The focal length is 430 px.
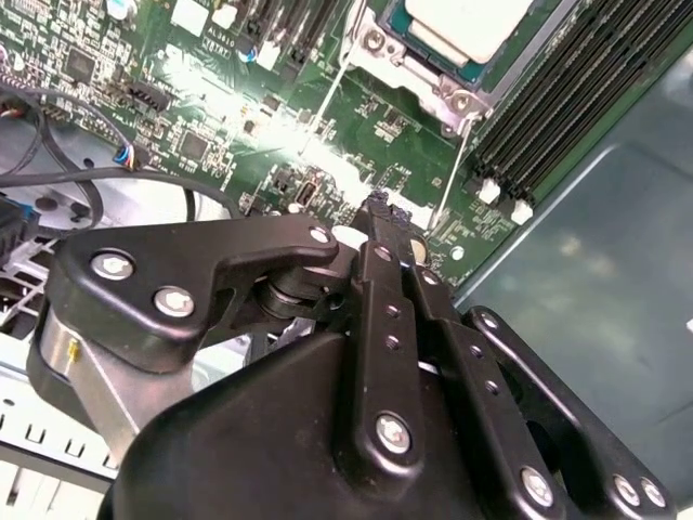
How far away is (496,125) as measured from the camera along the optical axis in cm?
19.7

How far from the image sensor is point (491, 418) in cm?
7.5

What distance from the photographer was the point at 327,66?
18.9 cm

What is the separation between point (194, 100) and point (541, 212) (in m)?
0.177

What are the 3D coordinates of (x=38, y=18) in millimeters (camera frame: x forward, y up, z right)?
(183, 103, -132)

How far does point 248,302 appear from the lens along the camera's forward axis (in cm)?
10.8

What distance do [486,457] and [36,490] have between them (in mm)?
531

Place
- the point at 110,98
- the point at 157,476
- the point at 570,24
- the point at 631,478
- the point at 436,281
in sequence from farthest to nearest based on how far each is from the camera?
the point at 110,98 > the point at 570,24 > the point at 436,281 > the point at 631,478 > the point at 157,476

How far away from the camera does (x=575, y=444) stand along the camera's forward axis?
9.0 cm

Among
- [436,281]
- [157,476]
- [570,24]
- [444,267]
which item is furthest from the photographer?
[444,267]

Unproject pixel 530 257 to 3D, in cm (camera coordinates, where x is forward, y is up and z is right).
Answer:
(21.1, 0.0, 9.1)

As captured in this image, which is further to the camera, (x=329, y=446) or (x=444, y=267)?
(x=444, y=267)

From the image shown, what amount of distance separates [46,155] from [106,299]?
7.55 inches

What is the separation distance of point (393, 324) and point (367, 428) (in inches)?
1.22

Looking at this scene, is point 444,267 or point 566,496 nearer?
point 566,496

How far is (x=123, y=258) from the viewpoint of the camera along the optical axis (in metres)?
0.073

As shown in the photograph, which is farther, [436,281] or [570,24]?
[570,24]

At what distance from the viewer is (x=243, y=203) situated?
8.88 inches

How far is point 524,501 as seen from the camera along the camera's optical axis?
2.43 inches

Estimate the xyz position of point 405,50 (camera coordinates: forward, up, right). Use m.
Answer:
(0.180, 0.087, 0.026)

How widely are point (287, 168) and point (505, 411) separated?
16.4 centimetres

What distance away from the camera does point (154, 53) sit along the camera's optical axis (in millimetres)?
189

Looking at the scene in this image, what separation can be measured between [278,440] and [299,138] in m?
0.168
